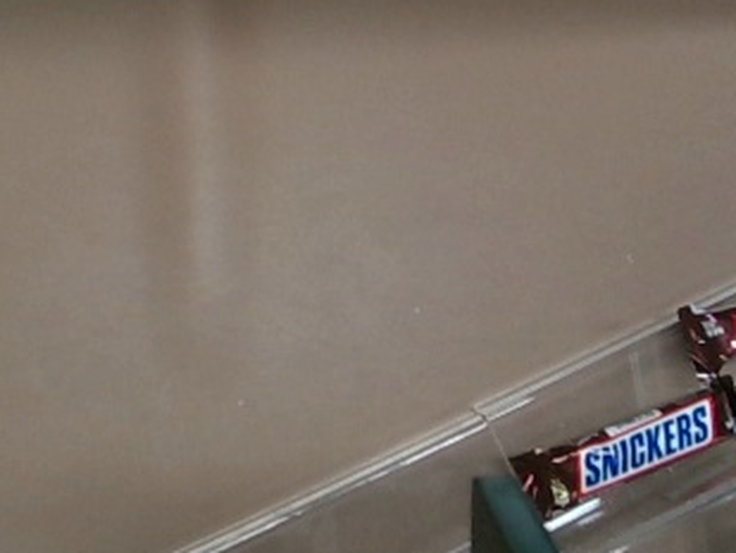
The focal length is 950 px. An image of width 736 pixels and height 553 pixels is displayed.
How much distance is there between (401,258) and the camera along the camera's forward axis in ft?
1.98

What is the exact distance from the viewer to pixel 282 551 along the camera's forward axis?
566 millimetres

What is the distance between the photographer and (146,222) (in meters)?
0.59

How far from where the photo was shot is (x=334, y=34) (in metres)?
0.64

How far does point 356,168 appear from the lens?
0.61 metres

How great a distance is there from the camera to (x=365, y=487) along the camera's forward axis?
57.4 cm

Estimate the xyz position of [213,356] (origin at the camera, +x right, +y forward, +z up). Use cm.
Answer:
(-9.5, 58.0, -4.9)

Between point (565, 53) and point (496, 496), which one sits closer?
point (496, 496)

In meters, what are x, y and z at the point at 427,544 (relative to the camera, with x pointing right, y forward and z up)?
(0.033, 0.573, -0.152)

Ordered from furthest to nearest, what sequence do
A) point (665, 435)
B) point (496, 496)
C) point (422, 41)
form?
point (422, 41)
point (665, 435)
point (496, 496)

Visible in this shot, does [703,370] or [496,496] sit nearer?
[496,496]

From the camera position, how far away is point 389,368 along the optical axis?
1.933 feet

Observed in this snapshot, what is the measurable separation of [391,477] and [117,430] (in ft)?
0.54

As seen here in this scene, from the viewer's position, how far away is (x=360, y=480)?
1.884 ft

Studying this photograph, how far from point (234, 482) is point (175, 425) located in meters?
0.05

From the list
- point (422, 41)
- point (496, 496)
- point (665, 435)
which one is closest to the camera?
point (496, 496)

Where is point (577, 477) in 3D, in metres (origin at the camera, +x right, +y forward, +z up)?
(0.111, 0.540, -0.106)

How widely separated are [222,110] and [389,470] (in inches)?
9.82

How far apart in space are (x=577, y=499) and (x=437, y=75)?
10.97 inches

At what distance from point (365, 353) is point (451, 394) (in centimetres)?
5.6

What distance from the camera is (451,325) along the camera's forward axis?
1.963ft

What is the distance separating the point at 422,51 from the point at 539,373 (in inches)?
8.89
